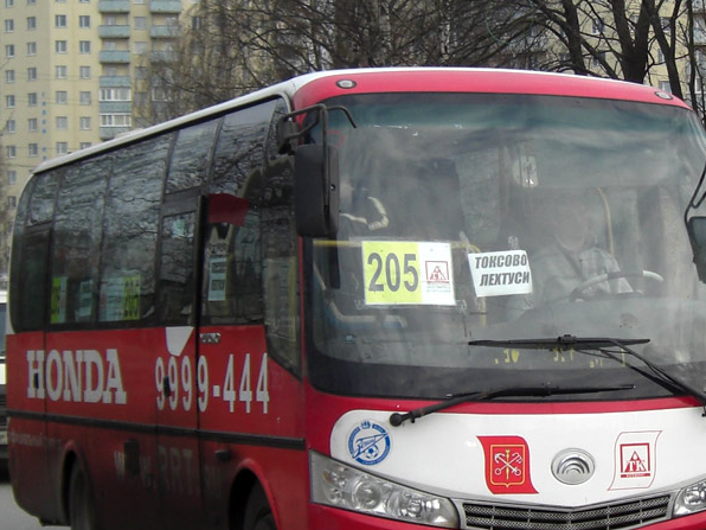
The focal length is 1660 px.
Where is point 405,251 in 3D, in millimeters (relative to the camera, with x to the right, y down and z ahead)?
(241, -60, 7606)

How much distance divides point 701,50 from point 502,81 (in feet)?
72.6

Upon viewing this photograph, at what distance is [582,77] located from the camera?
8.63 m

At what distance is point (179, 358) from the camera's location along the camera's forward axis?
933cm

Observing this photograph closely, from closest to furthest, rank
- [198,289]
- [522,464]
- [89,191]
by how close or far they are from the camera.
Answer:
[522,464], [198,289], [89,191]

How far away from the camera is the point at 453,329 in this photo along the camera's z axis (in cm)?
749

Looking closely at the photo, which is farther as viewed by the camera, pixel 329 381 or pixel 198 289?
pixel 198 289

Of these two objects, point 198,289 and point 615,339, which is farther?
point 198,289

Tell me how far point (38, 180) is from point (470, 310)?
621 cm

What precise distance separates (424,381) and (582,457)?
79 cm

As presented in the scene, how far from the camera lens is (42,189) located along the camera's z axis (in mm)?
12772

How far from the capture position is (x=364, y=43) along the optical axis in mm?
33540

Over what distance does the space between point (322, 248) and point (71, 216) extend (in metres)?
4.57

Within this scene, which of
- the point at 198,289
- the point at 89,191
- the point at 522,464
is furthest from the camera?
the point at 89,191

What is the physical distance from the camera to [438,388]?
7.39m

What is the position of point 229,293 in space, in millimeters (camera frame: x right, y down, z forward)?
(-639, 148, 8645)

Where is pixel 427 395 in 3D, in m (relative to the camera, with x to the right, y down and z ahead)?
(0.33, 0.58, 7.38)

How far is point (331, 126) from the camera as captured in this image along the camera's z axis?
25.7 feet

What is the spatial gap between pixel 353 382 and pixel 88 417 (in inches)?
161

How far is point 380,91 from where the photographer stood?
26.1 feet

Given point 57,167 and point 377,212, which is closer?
point 377,212

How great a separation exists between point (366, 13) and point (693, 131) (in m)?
25.2

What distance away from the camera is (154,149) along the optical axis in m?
10.3
